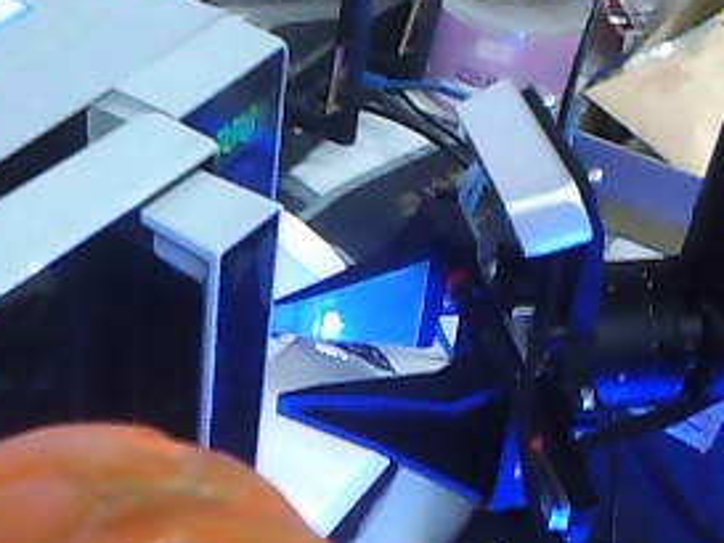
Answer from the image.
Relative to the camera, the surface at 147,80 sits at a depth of 450 mm.
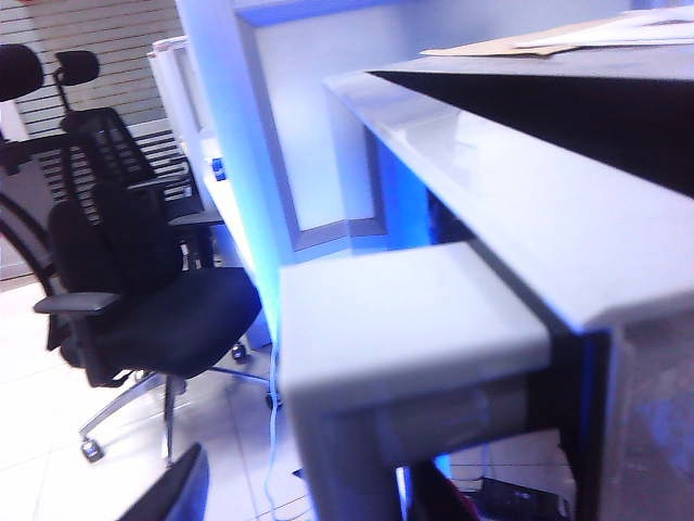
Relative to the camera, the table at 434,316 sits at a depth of 71 mm.
